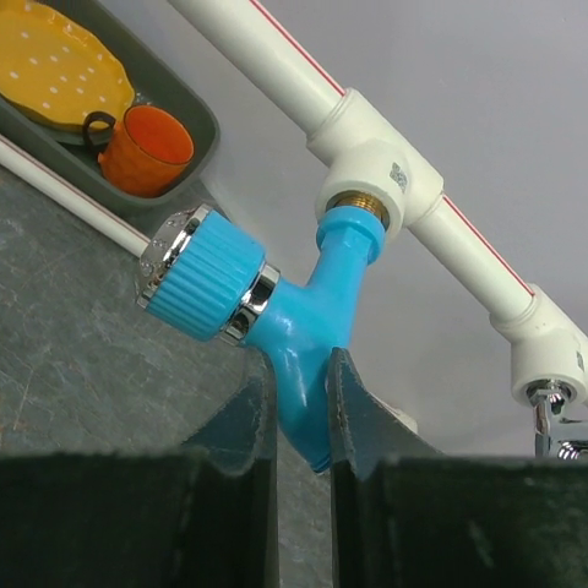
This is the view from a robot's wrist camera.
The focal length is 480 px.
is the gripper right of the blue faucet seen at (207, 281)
yes
